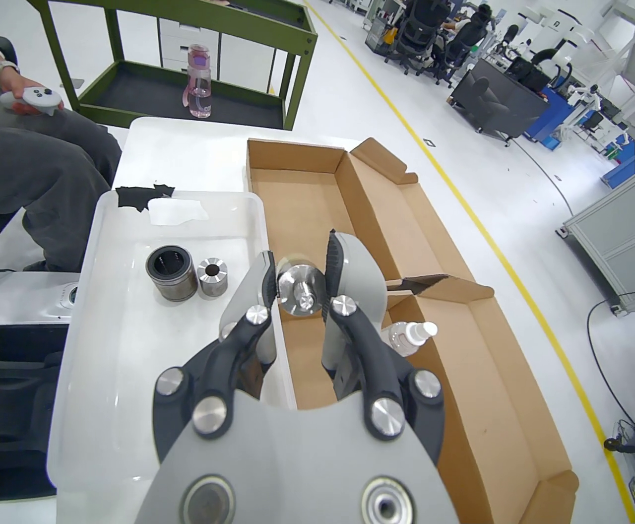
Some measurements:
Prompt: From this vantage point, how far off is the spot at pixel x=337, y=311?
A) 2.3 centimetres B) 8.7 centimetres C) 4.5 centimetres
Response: B

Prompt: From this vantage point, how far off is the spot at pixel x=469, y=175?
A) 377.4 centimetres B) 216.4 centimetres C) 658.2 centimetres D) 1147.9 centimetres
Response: B

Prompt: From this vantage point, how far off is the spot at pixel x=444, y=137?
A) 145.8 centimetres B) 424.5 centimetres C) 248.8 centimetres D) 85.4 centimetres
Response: C

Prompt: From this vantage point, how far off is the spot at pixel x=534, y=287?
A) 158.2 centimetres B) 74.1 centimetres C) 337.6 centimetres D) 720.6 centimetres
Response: A

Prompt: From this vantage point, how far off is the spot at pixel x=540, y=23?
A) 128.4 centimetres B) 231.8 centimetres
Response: B

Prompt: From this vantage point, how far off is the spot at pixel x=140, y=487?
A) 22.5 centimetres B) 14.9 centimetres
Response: A

